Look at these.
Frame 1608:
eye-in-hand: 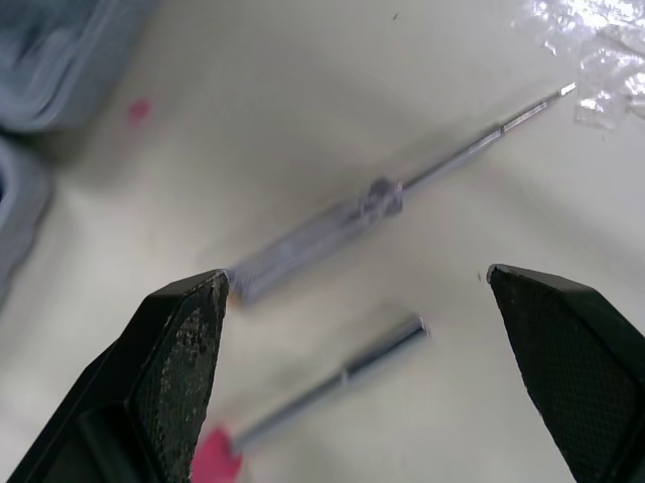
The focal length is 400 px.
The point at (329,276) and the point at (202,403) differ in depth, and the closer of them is the point at (202,403).
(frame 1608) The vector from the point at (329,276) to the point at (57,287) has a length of 10 cm.
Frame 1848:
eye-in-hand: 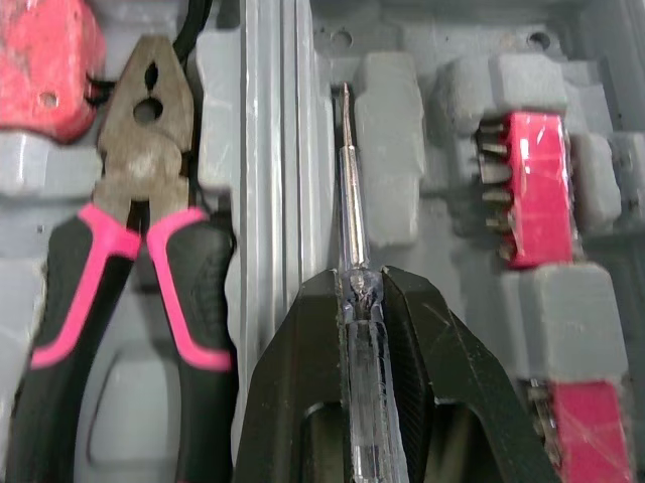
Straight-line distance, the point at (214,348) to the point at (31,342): 5 cm.
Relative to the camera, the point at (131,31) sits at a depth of 13 cm.
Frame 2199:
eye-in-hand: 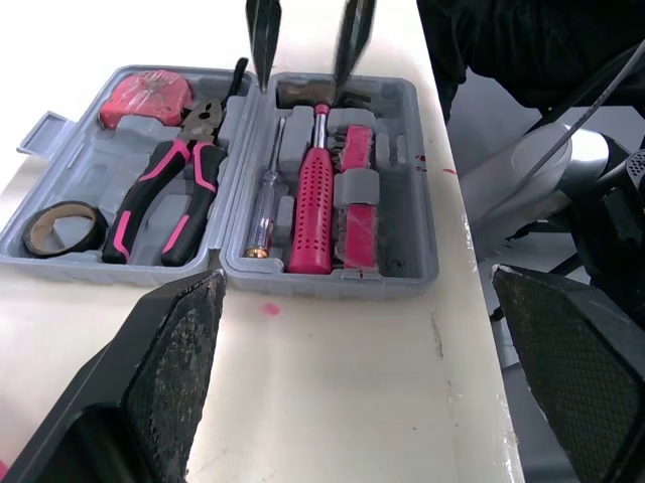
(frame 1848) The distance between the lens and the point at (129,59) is 12 cm.
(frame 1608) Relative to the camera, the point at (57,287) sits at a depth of 15 cm.
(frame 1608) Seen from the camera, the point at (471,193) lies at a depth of 13 cm.
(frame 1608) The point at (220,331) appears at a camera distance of 10 cm.
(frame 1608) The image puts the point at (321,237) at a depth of 14 cm.
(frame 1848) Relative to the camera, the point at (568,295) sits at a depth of 11 cm.
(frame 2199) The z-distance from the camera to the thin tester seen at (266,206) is 24 cm.
